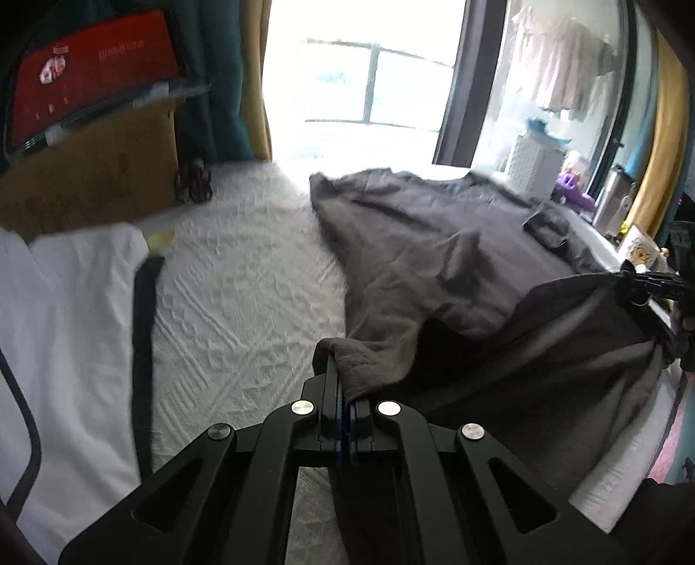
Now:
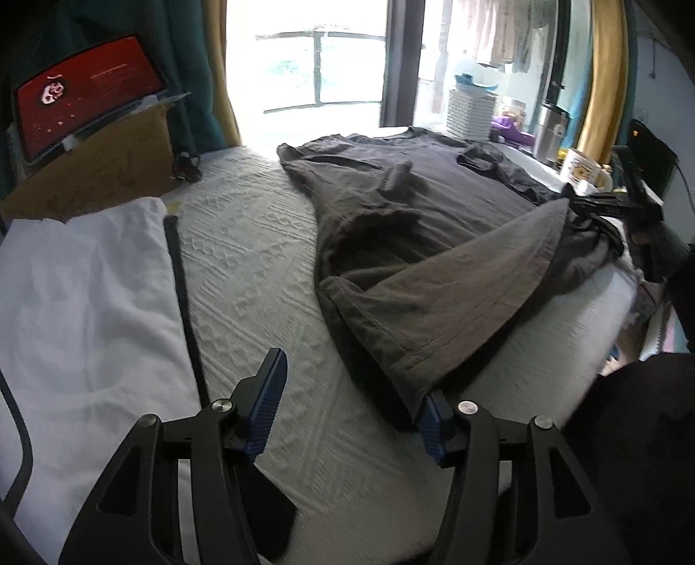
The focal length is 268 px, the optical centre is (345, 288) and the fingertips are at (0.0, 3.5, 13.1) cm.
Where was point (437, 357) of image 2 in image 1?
out of view
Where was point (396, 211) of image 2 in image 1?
[459, 317]
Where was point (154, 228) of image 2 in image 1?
[118, 287]
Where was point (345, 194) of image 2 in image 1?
[392, 276]
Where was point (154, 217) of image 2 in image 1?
[123, 268]
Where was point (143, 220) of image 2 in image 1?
[109, 270]
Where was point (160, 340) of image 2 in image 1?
[107, 490]
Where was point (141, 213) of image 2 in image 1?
[109, 256]
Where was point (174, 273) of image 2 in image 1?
[133, 372]
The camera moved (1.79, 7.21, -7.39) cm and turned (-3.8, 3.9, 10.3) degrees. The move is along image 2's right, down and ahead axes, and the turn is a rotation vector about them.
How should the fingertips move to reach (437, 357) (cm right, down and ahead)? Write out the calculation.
In image 1: out of view, so can't triangulate
Estimated depth ≈ 12.3 cm
Right of the camera ≈ 4.5 cm
Down from the camera ≈ 3.4 cm
Offset = (right, down, depth) − fingertips = (4.5, 3.4, 12.3) − (0.0, 3.5, 13.1) = (4.5, -0.1, -0.8) cm
Between the fingers? maybe
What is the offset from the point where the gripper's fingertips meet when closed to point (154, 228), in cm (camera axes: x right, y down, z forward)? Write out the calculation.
In image 1: (118, 287)
Lens distortion: too large to triangulate
Estimated depth ≈ 19.0 cm
Right of the camera ≈ -17.1 cm
Down from the camera ≈ -5.4 cm
Offset = (right, down, depth) − fingertips = (-17.1, -5.4, 19.0) − (0.0, 3.5, 13.1) = (-17.1, -8.9, 5.9) cm
Between the fingers? no
